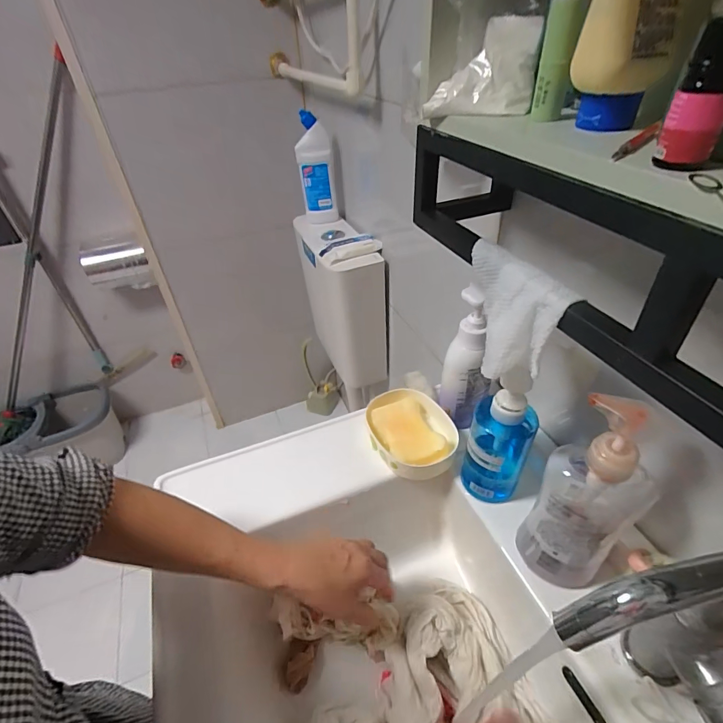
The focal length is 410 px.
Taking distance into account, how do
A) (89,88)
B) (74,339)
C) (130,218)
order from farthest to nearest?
(74,339), (130,218), (89,88)

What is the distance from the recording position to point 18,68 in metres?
0.931

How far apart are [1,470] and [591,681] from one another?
518mm

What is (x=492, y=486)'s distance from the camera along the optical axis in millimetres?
498

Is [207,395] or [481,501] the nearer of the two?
[481,501]

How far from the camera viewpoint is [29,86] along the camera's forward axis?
0.959m

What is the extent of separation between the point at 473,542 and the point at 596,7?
1.853ft

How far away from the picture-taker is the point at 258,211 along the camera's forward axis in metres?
1.394

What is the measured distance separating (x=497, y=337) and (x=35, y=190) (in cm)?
137.8

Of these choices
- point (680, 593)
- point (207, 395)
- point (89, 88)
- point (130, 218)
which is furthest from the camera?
point (207, 395)

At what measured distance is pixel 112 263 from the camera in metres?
1.326

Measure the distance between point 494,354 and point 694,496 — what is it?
237 mm

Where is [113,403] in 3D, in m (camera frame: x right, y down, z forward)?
(-1.080, 0.182, 1.793)

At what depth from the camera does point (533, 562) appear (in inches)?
17.50

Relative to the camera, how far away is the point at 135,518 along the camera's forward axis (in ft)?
1.200

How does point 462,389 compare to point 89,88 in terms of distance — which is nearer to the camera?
point 462,389

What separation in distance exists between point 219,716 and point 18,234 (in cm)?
139.3

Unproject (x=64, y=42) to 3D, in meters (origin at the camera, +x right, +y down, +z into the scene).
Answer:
(-0.624, -0.670, 0.864)

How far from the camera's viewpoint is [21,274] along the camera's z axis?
1304 millimetres

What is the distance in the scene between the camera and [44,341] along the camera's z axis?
1.506m

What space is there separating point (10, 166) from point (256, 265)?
72.1cm

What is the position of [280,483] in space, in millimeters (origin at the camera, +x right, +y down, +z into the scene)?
(-108, 163, 550)

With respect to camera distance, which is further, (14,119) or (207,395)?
(207,395)
